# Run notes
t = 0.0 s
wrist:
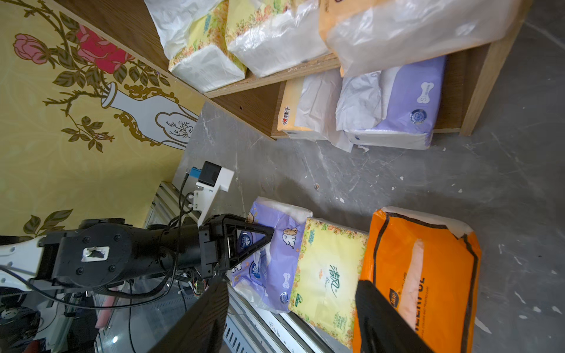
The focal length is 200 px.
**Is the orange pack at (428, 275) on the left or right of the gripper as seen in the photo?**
Right.

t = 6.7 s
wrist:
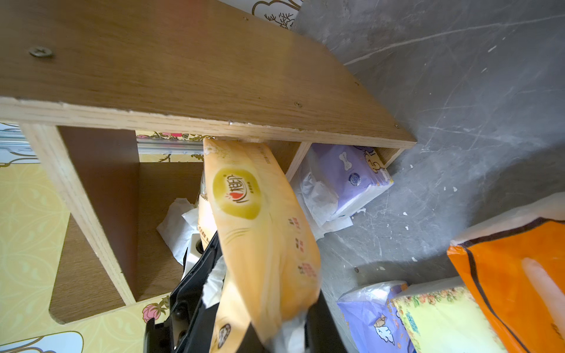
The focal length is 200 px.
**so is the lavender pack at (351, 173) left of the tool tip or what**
No.

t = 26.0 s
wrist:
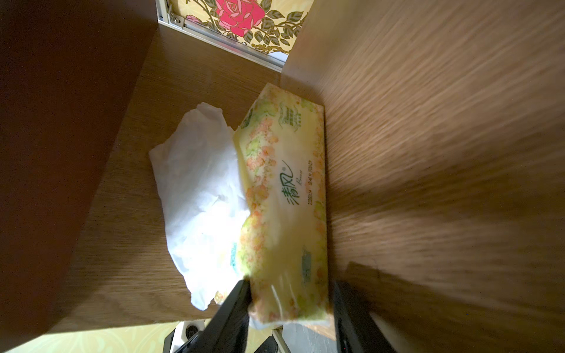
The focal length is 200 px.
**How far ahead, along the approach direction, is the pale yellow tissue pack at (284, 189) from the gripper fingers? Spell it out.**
Three centimetres.

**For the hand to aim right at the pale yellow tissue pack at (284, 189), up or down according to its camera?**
Up.

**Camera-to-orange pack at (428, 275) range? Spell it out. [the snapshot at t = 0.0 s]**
Eighteen centimetres.

